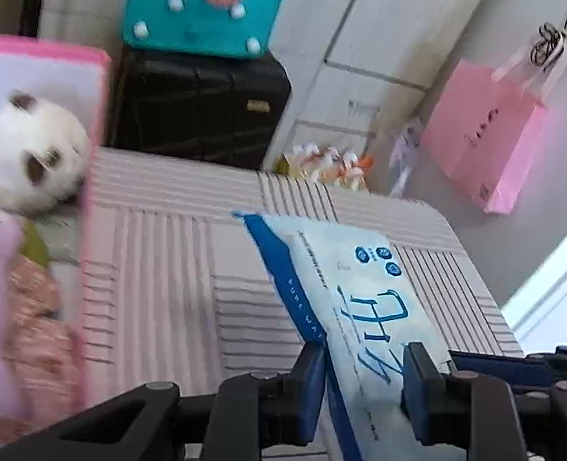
- depth from camera for point (566, 140)
A rough figure will do.
- Around 85 centimeters
- For the log: distance between point (342, 346) and point (566, 140)? A rough figure will do.
- Around 91 centimeters
- how far between point (551, 68) and point (73, 309)
A rough figure will do.
- Around 100 centimeters
